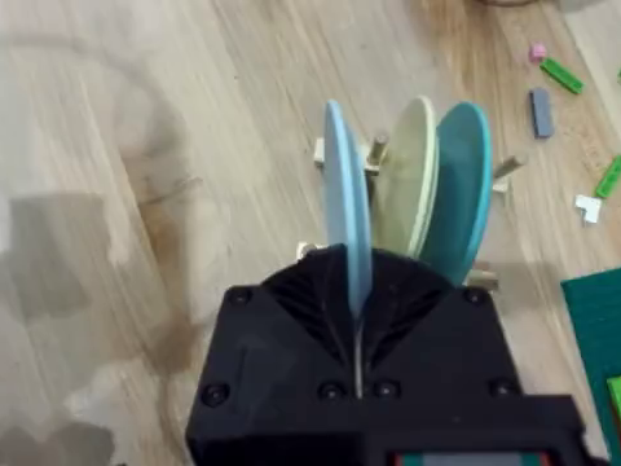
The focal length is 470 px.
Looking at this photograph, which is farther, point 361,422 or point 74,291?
point 74,291

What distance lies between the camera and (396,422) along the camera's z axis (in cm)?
9.7

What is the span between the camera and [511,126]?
0.309 m

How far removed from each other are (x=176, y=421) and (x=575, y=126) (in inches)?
12.86

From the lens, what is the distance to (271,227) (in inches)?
12.48

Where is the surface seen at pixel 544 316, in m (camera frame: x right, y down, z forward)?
(0.152, 0.055, 0.297)

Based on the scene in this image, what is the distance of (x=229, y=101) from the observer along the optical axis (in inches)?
12.86

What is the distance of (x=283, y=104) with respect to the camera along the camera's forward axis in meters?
0.323

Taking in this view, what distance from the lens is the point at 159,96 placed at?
0.331 m

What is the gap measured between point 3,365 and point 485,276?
0.313 meters

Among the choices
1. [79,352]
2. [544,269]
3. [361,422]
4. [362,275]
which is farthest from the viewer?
[79,352]

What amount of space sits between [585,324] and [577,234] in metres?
0.058

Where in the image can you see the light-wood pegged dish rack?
[379,154]

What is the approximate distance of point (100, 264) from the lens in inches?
12.76

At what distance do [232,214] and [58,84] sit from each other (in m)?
0.149

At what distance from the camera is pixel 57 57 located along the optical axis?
1.112ft

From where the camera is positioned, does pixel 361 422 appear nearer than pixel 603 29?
Yes

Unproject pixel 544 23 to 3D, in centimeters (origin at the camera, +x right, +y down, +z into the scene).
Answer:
(16.2, -14.6, 31.4)
